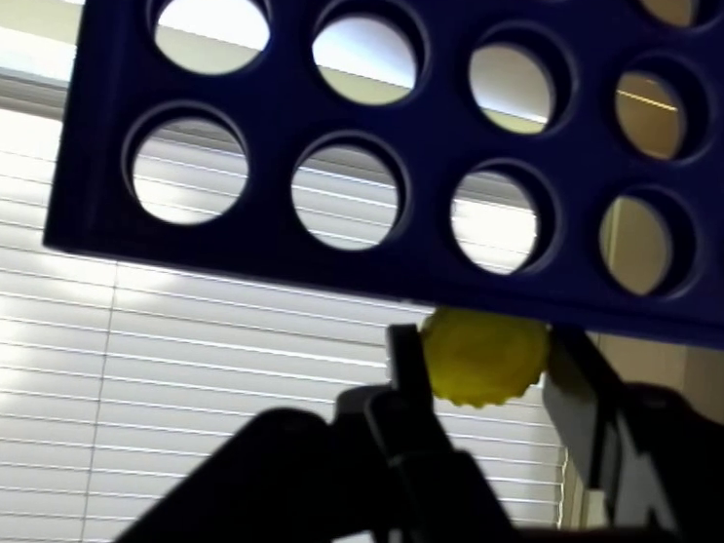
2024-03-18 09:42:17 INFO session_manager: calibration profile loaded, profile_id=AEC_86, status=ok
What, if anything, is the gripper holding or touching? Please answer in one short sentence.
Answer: The gripper is holding a round yellow piece with a ridged edge.
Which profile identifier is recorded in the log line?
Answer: AEC_86
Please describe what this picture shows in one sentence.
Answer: A dark gripper holds a round yellow piece beneath a dark blue panel with rows of circular holes, with white window blinds in the background.
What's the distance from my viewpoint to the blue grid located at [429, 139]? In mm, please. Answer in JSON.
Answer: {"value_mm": 158}
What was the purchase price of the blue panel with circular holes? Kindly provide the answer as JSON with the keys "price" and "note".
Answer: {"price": null, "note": "The price cannot be determined from the photo."}
